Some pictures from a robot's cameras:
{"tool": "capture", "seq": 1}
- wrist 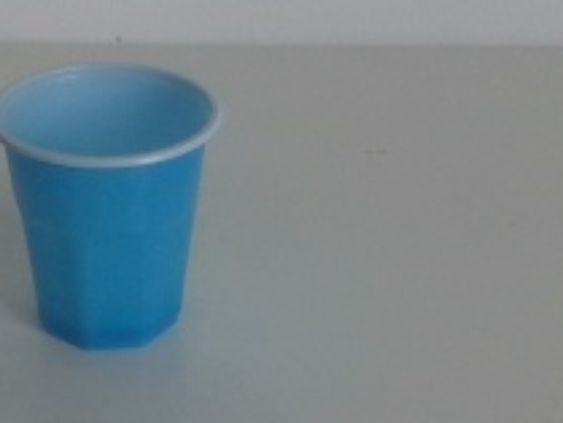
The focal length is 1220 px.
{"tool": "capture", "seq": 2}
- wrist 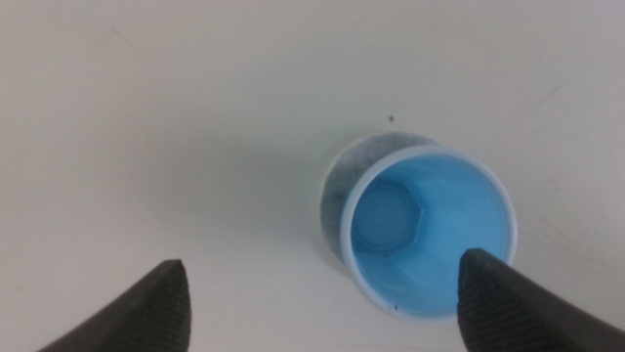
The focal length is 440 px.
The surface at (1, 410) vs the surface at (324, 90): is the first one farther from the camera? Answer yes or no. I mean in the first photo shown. no
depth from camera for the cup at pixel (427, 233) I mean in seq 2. around 258 mm
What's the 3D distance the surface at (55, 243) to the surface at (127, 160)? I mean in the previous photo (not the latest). around 42 mm
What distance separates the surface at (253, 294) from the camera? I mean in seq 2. around 252 mm
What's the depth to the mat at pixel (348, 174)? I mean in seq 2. around 263 mm
